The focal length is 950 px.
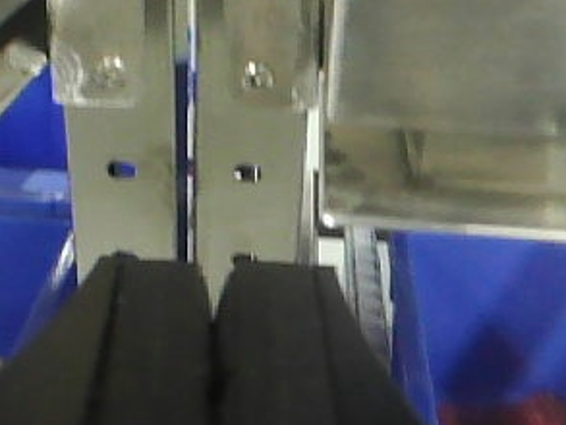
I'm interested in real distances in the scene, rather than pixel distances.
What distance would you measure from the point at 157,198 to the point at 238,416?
0.341m

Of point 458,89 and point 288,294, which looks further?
point 458,89

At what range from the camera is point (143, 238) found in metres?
0.438

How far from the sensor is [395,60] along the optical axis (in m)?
0.258

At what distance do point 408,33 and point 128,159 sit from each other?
0.602 feet

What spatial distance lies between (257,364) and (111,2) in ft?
0.926

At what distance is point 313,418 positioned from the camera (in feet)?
0.280

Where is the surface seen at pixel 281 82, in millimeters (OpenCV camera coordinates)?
(-1, -45, 330)

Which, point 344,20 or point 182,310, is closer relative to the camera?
point 182,310

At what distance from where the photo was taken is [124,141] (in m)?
0.398

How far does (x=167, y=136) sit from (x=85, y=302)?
295mm

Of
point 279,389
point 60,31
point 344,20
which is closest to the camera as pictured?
point 279,389

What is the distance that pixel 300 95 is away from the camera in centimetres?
32.7

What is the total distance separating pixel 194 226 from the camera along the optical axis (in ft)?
1.413

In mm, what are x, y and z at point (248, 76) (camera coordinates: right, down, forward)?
(-12, -49, 343)

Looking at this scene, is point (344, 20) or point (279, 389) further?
point (344, 20)

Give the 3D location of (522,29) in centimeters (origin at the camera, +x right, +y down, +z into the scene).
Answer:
(6.1, -4.7, 25.0)

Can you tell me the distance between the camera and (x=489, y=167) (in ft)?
0.967

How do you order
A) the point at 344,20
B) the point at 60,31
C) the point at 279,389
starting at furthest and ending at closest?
the point at 60,31 > the point at 344,20 > the point at 279,389

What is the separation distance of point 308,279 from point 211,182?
298 millimetres

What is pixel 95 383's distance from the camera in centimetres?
8.7

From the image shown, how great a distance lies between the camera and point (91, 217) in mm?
430

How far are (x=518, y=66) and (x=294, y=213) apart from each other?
16.1cm
